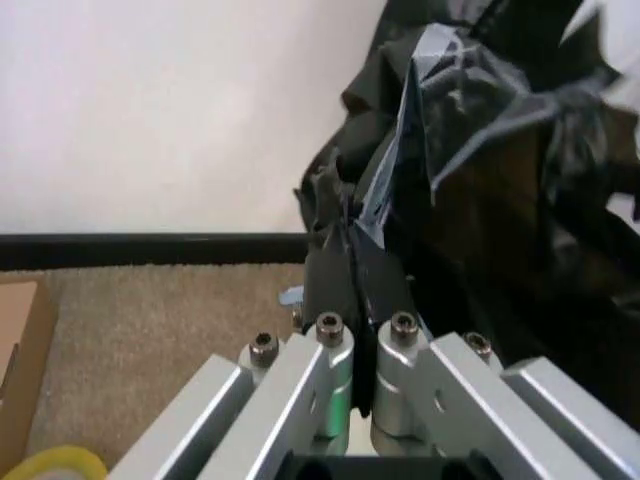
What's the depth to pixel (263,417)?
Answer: 6.5 centimetres.
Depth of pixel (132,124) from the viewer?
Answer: 38.9 centimetres.
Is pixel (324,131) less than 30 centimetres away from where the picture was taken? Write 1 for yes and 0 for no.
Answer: 0
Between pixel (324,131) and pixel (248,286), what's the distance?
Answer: 22.7 centimetres.
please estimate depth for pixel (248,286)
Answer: 53.4 centimetres.
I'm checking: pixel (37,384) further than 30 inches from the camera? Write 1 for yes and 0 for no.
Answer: 0
